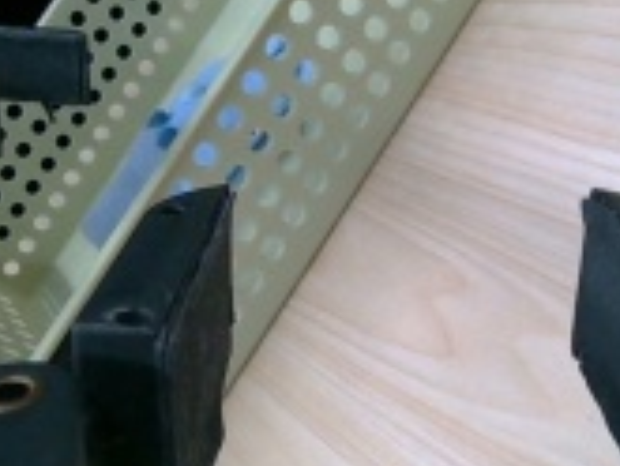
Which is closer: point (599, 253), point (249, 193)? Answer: point (599, 253)
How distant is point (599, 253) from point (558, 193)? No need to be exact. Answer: 0.17 m
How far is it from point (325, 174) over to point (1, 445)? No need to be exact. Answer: 0.25 m
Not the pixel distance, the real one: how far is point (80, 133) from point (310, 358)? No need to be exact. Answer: 0.22 m
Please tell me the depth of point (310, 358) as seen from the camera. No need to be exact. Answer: 0.30 m
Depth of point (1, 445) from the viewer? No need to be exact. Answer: 0.06 m
